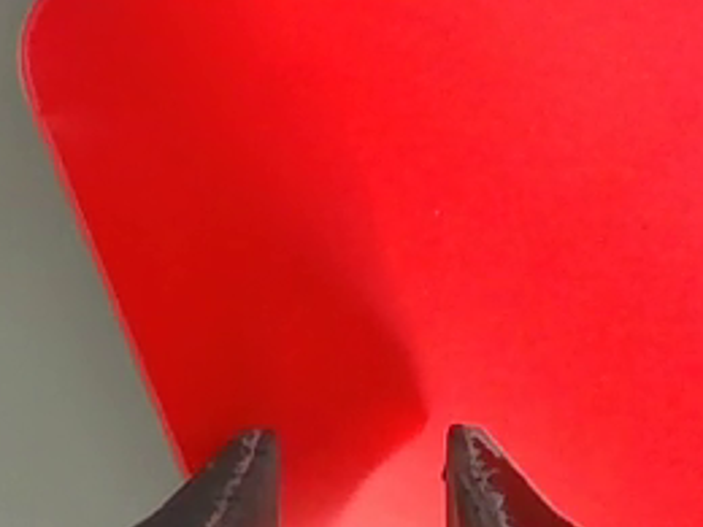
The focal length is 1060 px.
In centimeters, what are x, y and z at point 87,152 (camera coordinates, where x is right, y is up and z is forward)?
(-4.1, 1.7, 16.4)

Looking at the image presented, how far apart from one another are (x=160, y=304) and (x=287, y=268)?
2.1 centimetres

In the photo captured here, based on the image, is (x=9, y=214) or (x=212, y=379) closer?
(x=212, y=379)

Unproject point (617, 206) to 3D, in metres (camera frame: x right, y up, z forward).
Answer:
(0.044, 0.009, 0.177)

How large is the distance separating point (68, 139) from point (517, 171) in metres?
0.071

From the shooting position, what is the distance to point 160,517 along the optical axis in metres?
0.107

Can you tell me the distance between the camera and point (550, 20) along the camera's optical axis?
17.3 centimetres

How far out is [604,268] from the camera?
177mm

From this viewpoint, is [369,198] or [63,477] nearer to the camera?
[369,198]

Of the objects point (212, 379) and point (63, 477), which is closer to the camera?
point (212, 379)

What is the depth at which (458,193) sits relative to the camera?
0.173 meters

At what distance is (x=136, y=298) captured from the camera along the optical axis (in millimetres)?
166

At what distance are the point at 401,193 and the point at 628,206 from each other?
3.9cm

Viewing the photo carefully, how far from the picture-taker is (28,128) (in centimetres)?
20.8

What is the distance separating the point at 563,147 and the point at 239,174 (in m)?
0.053

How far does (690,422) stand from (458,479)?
0.073 meters

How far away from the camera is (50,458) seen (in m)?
0.217

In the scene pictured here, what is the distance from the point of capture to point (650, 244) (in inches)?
7.00

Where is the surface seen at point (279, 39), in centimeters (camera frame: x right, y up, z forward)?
(-1.1, 3.5, 16.8)

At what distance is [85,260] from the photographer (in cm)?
21.4

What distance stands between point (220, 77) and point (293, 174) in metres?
0.019
